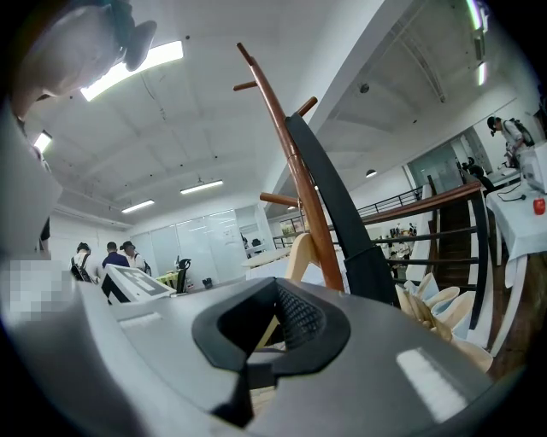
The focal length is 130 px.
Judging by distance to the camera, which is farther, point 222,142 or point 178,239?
point 178,239

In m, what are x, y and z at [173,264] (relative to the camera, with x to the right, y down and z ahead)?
(-3.262, 1.551, 3.362)

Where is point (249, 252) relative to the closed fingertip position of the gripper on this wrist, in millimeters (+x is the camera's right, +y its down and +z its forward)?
(-972, 1320, 4597)

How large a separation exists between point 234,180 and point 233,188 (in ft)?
0.958

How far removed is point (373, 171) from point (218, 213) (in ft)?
19.590

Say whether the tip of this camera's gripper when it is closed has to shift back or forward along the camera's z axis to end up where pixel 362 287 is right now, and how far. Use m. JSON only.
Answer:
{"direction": "forward", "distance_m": 0.039}

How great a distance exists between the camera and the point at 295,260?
6.77 inches

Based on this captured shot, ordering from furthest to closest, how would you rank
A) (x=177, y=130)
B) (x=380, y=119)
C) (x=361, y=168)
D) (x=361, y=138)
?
(x=361, y=168), (x=361, y=138), (x=380, y=119), (x=177, y=130)

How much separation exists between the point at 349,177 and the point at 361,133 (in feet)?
7.126

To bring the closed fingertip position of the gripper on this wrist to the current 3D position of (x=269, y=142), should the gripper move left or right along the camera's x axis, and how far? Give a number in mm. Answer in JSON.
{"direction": "left", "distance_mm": 134}

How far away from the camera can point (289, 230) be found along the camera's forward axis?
5.730m

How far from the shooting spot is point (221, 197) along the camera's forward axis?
4348 millimetres

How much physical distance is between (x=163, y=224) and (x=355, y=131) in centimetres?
706.6

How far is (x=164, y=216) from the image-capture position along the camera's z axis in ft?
12.305

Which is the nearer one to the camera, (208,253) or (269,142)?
(269,142)

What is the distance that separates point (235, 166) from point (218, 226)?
80.80 inches

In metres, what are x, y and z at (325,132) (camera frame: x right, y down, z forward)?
(1.417, -2.403, 3.232)

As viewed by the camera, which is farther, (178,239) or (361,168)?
(361,168)

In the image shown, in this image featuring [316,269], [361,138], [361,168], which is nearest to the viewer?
[316,269]

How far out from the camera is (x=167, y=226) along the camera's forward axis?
3616mm

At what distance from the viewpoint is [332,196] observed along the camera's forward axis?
0.587ft

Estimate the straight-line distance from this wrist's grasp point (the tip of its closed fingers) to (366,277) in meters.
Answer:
0.139

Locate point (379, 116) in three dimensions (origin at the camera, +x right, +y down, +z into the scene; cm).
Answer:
(305.8, -295.7, 265.1)

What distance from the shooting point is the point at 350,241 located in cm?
16.1

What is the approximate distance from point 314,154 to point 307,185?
55mm

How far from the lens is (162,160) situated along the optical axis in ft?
8.580

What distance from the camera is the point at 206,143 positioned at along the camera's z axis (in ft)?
9.082
